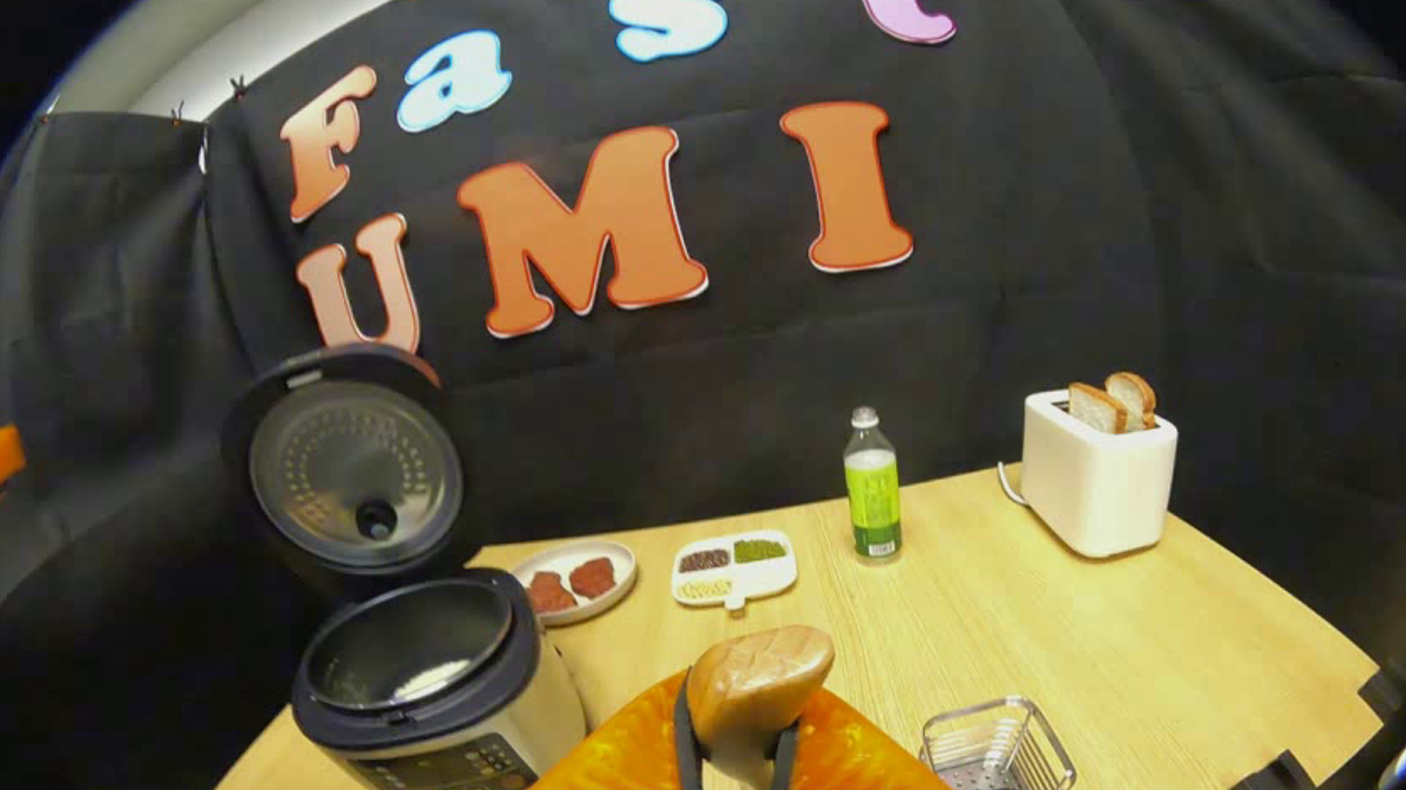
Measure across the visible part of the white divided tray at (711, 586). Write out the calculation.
True span ~ 16.5 cm
Edges: (672, 580), (795, 563)
Span in the image = sqrt((795 - 672)**2 + (580 - 563)**2) = 124 px
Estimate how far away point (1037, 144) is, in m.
0.677
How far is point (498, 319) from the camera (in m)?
0.819
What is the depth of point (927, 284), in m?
0.786
